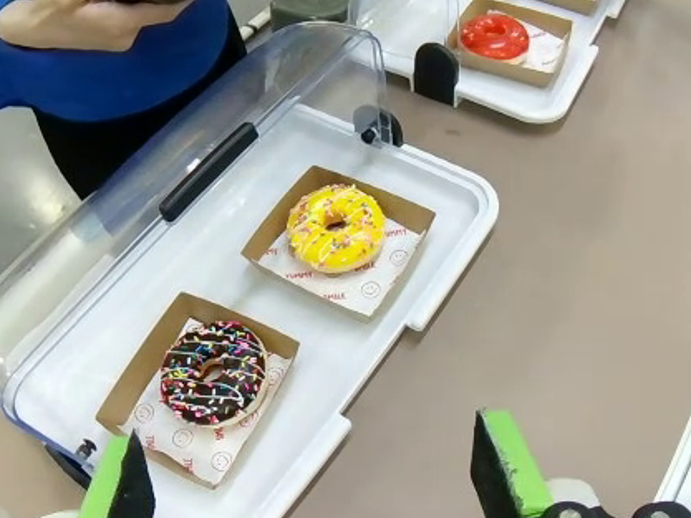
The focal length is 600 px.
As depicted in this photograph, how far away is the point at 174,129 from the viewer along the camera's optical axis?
0.432 meters

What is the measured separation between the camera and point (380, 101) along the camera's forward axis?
0.572 meters

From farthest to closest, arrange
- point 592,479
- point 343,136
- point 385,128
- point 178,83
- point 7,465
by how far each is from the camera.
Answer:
point 178,83, point 343,136, point 385,128, point 7,465, point 592,479

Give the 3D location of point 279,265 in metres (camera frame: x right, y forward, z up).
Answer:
(-0.063, 0.570, -0.006)

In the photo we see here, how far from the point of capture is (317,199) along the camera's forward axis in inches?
22.84

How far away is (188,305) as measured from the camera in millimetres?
534

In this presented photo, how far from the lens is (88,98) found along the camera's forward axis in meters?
0.651

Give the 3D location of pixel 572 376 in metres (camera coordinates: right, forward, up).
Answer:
(0.201, 0.498, -0.103)

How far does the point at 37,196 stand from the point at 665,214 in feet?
6.570

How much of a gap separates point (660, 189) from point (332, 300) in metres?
0.386

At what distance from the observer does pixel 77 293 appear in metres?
0.364

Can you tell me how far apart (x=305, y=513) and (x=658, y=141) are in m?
0.562

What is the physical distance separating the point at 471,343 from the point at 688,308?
226 mm

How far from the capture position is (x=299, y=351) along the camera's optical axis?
522 mm

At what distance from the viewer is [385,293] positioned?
54.7 centimetres

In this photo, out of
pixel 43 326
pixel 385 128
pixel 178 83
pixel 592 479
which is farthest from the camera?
pixel 178 83

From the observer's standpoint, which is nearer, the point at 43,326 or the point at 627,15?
the point at 43,326

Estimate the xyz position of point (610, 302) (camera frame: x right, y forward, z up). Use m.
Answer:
(0.253, 0.533, -0.041)

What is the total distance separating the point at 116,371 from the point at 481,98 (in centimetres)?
48.7

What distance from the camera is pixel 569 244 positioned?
573 mm

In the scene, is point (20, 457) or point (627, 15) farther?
point (627, 15)

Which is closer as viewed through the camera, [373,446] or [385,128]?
[373,446]

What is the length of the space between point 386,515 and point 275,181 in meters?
0.365
